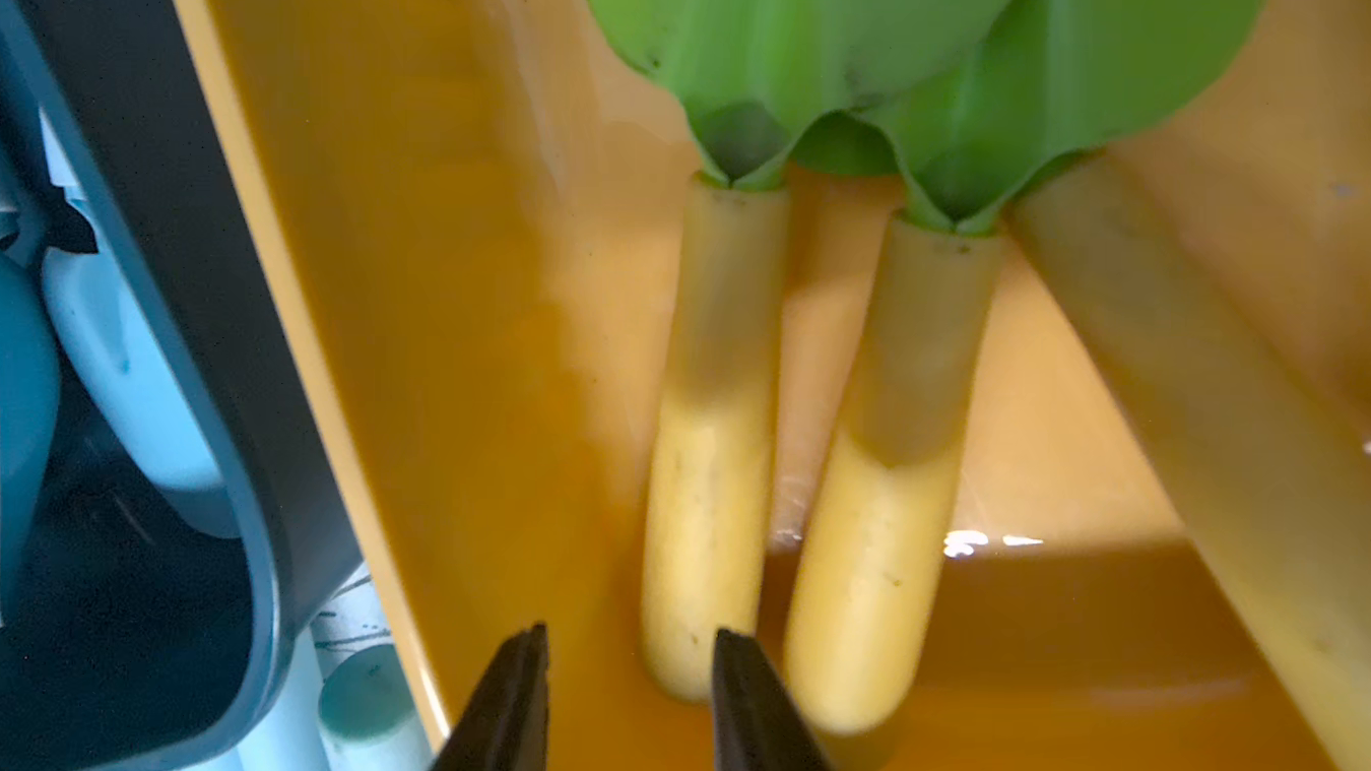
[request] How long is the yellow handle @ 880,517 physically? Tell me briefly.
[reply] Probably 8.9 centimetres.
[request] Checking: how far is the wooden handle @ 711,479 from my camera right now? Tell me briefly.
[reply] Somewhere near 11.9 centimetres.
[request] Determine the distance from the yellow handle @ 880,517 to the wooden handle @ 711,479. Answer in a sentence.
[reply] That's roughly 2.8 centimetres.
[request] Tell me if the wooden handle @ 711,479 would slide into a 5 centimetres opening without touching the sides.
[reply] Yes
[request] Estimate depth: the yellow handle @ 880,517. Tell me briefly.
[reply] 11.2 centimetres or so.
